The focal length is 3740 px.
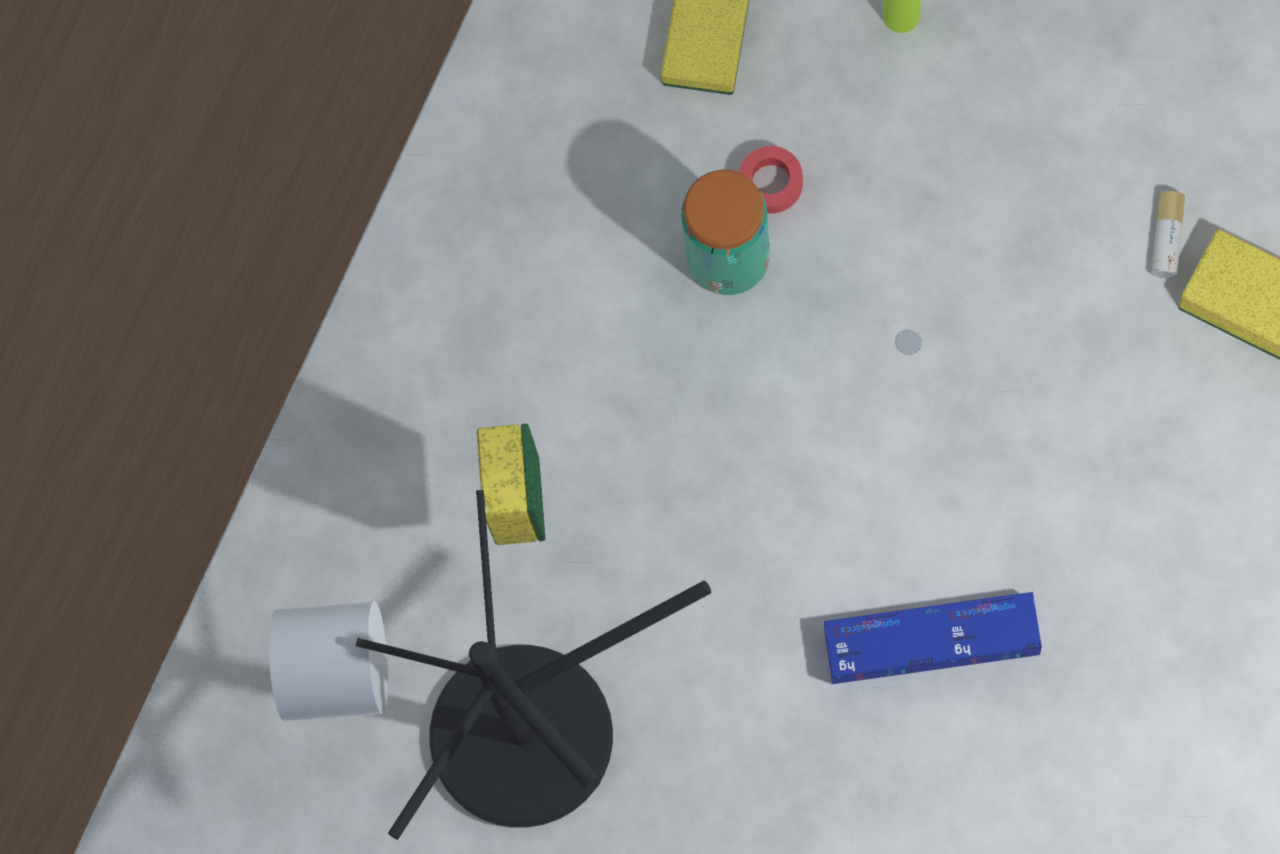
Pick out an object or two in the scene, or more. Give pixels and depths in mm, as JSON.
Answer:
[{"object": "coin", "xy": [908, 342], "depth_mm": 3105}]

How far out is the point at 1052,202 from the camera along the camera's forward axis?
10.273 feet

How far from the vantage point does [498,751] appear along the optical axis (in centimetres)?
302.5

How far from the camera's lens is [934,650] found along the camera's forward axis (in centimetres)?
300.6

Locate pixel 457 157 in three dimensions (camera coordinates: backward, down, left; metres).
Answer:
(-3.170, -0.228, 0.155)

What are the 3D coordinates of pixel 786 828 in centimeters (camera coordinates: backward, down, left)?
(-301.0, 32.3, -11.8)

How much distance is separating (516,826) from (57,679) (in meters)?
0.92

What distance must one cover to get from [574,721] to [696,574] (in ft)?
0.52

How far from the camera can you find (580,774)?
2.68 meters

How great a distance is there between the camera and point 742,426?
309.7 centimetres

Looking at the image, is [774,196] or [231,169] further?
[231,169]

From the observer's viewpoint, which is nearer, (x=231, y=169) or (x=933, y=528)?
(x=933, y=528)

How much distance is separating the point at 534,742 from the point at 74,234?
1119mm

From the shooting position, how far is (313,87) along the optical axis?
3.94 meters

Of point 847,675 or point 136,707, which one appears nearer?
point 847,675

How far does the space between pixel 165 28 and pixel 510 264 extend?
0.96m

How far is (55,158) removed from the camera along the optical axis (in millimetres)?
3935

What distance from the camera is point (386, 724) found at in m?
3.05
